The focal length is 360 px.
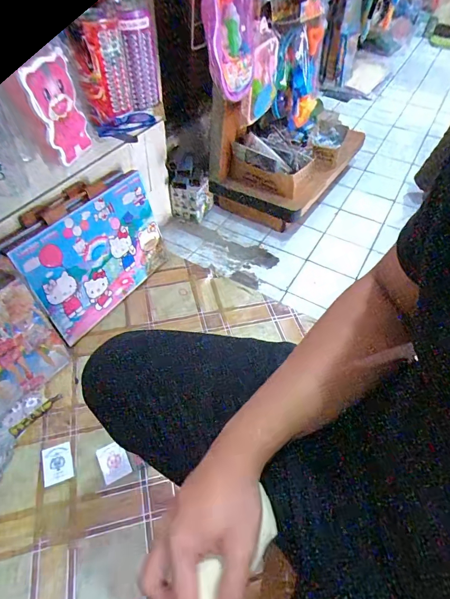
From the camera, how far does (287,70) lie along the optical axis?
3.979ft

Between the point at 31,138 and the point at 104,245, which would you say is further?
the point at 104,245

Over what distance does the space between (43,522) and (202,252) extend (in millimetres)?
1006

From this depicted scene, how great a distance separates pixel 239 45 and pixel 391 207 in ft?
3.32

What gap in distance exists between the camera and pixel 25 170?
70.4cm

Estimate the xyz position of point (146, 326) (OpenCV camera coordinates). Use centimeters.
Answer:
(-25.7, 8.9, 118.4)

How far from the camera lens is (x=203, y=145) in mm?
1535

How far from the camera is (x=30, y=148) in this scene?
683mm

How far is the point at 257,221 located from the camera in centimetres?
154.2

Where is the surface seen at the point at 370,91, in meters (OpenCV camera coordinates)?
(0.985, -1.410, 2.443)

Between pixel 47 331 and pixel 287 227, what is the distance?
1.03 metres

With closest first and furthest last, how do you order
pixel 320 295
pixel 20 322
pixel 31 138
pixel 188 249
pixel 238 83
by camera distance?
pixel 31 138 < pixel 20 322 < pixel 238 83 < pixel 320 295 < pixel 188 249

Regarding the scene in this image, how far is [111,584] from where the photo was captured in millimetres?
747

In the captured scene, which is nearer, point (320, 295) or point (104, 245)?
point (104, 245)

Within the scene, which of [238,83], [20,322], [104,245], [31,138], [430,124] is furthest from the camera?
[430,124]

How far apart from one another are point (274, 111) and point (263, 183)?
0.837 ft

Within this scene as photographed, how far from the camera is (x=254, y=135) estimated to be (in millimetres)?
1329

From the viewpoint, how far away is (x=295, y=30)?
112.8cm

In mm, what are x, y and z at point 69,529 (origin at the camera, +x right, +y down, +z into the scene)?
(-344, 510, 798)

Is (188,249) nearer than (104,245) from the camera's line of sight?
No

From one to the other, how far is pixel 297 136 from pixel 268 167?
282mm

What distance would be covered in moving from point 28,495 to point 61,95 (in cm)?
87.0

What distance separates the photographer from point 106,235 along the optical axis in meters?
1.13
